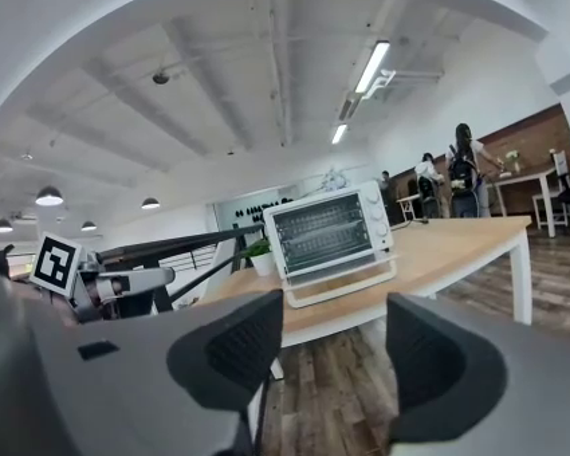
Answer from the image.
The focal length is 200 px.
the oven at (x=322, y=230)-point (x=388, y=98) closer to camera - The oven at (x=322, y=230)
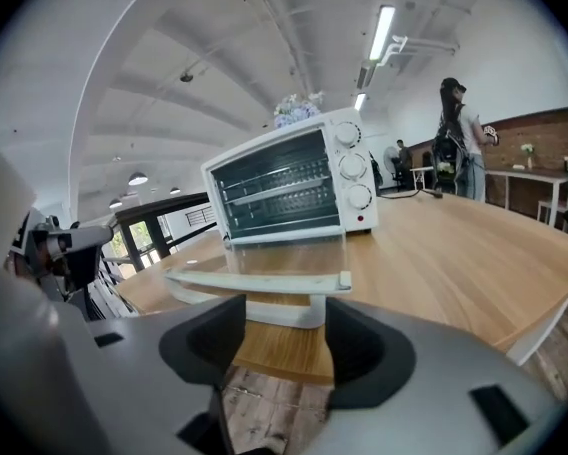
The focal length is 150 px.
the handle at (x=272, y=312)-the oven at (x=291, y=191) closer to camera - The handle
